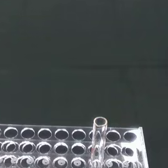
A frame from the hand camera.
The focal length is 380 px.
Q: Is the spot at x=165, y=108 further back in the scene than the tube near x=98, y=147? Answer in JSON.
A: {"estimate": true}
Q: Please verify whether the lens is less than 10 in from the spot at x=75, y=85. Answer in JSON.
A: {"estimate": false}
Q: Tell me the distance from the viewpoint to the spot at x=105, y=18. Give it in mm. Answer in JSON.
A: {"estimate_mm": 873}
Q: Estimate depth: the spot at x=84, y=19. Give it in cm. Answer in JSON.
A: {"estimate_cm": 86.8}
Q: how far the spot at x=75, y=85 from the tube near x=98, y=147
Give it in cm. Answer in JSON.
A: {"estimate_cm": 24.3}
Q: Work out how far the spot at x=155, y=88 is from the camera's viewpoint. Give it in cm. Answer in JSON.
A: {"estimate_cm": 70.9}
